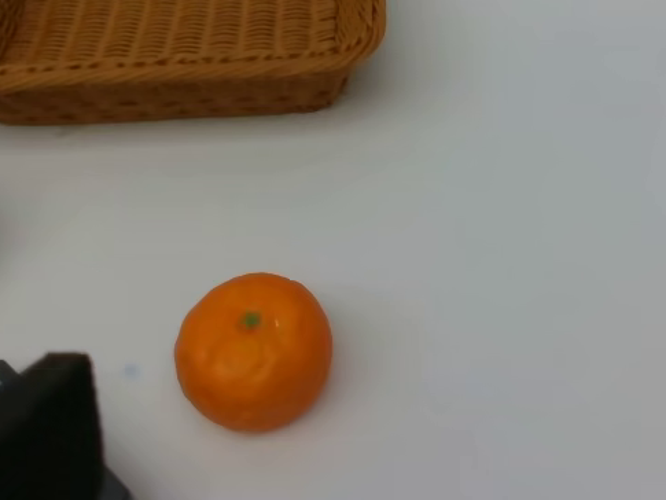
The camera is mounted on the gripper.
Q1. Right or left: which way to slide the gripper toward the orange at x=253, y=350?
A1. Left

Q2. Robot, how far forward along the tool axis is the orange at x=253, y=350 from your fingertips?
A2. 21.4 cm

